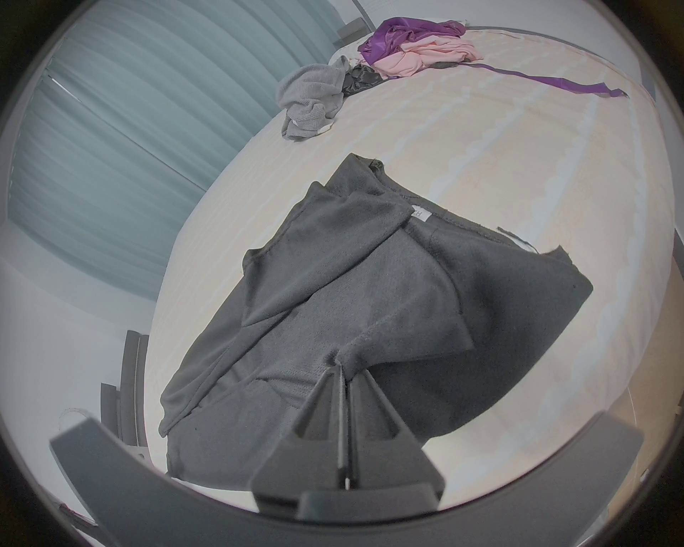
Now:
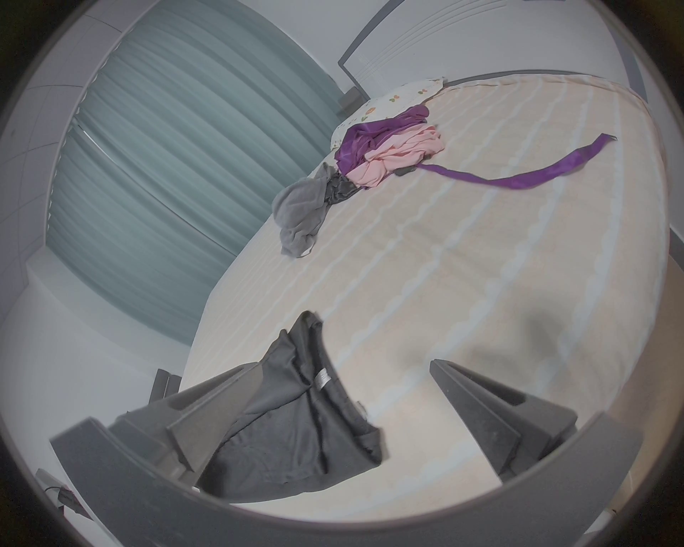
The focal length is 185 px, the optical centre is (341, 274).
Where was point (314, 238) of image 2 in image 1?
[332, 119]
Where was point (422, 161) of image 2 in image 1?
[463, 62]
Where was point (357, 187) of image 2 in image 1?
[383, 79]
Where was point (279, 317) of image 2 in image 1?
[293, 192]
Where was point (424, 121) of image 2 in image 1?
[459, 37]
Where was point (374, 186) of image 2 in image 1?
[408, 76]
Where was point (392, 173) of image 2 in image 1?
[430, 67]
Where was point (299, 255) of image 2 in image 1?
[315, 133]
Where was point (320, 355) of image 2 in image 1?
[398, 192]
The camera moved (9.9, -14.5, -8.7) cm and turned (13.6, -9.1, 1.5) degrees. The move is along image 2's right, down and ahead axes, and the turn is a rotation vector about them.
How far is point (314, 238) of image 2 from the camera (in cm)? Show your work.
Match in image 1: (332, 119)
Lens distortion: too large to triangulate
Depth: about 46.4 cm
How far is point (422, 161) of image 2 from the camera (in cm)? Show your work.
Match in image 1: (463, 62)
Lens distortion: too large to triangulate
Depth: about 33.1 cm
